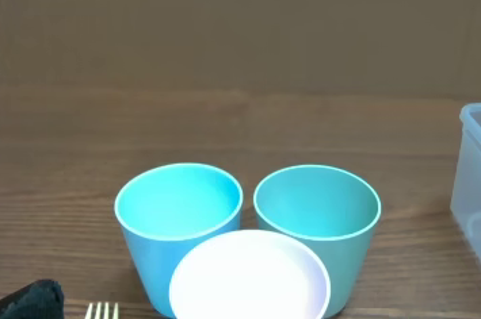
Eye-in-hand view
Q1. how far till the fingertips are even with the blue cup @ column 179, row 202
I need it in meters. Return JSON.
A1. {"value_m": 0.185}

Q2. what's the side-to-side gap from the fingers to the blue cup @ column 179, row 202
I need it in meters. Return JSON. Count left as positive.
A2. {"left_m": 0.070}

